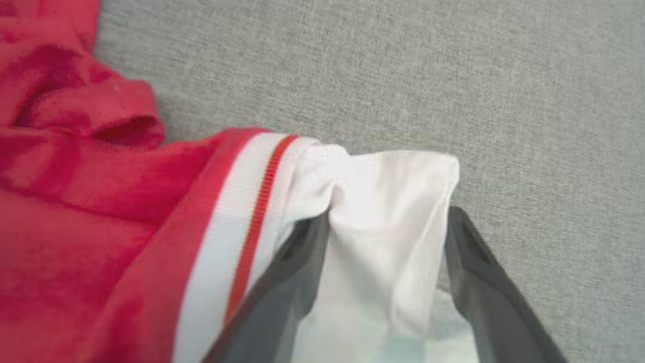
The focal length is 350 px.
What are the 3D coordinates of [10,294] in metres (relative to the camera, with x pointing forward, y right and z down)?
(0.083, -0.069, 0.025)

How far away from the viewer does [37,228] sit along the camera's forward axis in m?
0.08

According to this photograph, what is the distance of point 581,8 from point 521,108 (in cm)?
7.7

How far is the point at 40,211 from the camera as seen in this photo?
3.27 inches

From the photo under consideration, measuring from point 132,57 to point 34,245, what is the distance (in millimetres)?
69

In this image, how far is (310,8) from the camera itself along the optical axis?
0.446 ft

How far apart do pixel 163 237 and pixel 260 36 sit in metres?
0.08

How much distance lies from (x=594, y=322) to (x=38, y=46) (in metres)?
0.21

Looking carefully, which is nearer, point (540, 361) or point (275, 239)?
point (540, 361)

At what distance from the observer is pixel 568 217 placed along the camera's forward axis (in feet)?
0.44

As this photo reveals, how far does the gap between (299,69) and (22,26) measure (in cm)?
7.7

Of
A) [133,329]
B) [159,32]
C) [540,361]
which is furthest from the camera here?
[159,32]

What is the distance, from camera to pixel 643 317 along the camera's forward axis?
0.13 m

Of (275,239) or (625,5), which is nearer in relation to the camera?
(275,239)

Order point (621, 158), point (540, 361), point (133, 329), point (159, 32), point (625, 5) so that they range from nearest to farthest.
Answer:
point (540, 361), point (133, 329), point (159, 32), point (621, 158), point (625, 5)

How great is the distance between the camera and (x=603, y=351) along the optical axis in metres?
0.13

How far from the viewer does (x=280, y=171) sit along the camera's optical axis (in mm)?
92

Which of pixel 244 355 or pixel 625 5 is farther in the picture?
pixel 625 5

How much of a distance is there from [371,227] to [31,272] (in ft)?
0.27

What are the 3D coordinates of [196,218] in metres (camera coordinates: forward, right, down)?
(0.087, -0.030, 0.009)

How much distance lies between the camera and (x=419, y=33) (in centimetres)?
14.1

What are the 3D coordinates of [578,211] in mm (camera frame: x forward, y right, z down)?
(137, 112, 13)

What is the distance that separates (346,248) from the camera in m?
0.10
